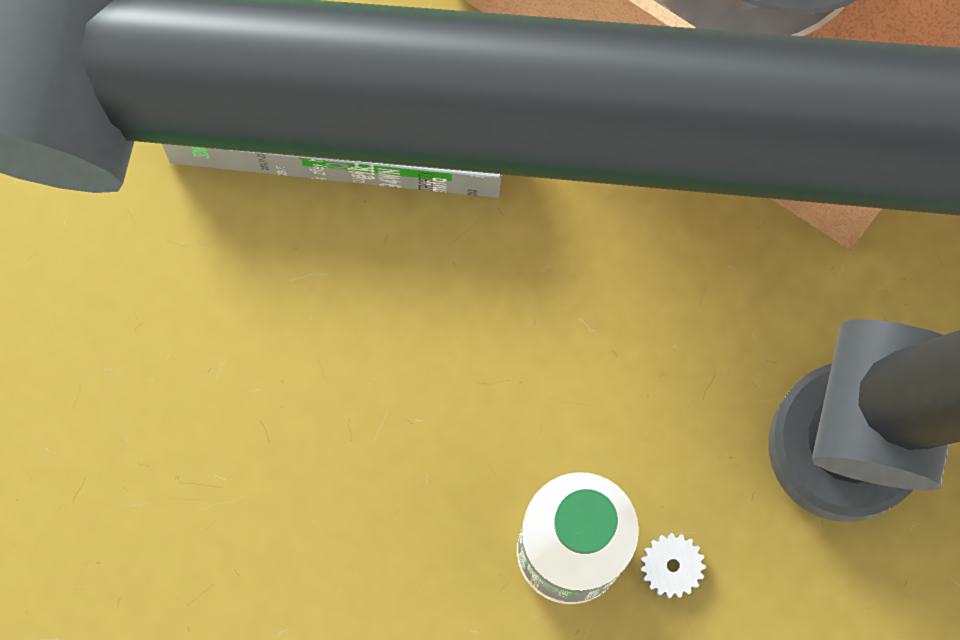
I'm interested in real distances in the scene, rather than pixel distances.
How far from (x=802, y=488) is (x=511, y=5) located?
299 mm

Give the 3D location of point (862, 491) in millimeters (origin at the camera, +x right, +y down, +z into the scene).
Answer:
(199, 89, 1376)

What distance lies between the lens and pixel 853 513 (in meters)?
1.377

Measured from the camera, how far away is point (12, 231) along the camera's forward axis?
143.0 cm

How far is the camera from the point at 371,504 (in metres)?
1.406

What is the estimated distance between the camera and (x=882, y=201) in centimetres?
75.1

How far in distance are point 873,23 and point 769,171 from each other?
727 mm

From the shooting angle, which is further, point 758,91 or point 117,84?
point 117,84

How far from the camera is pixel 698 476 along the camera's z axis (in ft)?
4.631

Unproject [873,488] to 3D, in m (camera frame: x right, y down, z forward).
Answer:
(0.205, 0.088, 1.377)

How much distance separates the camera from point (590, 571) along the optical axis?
128.0cm

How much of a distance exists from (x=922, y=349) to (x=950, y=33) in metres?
0.325

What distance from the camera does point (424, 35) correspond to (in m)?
0.774

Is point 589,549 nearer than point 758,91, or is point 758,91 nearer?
point 758,91

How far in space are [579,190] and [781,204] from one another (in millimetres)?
110

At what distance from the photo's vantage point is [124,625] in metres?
1.393

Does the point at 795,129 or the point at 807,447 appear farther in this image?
the point at 807,447
